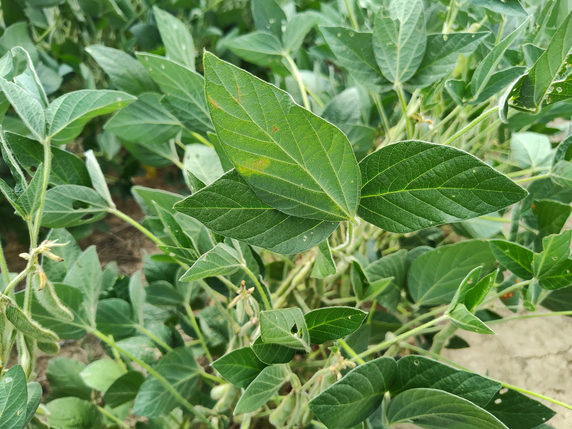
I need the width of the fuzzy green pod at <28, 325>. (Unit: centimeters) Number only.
1.1

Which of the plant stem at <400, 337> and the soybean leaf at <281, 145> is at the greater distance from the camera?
plant stem

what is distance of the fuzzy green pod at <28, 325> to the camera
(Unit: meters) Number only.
0.346

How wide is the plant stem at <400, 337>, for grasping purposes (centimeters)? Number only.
0.3

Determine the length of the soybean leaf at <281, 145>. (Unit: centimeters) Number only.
11.8

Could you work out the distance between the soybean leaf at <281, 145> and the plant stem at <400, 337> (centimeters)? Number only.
15.5

